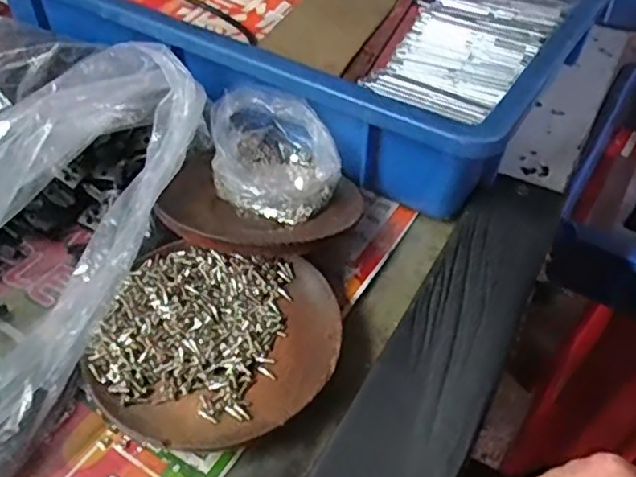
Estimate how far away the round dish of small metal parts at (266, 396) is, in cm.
28.4
